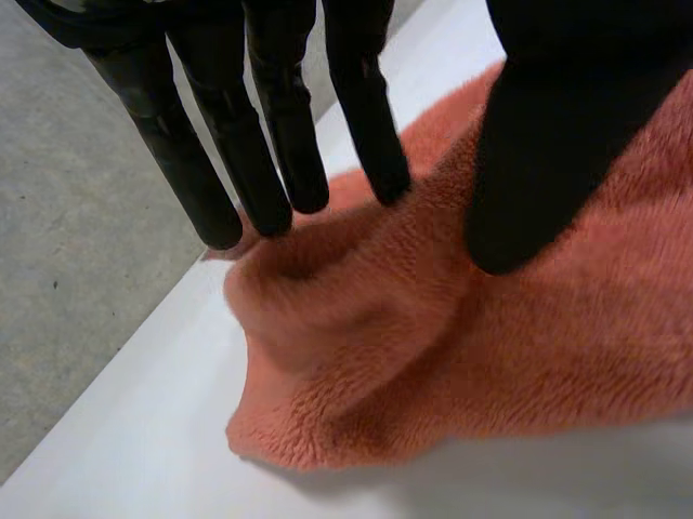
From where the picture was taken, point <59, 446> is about 399 mm away.
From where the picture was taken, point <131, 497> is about 231 mm away.
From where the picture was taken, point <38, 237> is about 456 mm away.
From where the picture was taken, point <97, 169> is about 484 mm away.
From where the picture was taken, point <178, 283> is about 529 mm away.
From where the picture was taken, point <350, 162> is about 372 mm away.
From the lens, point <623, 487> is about 94 mm away.
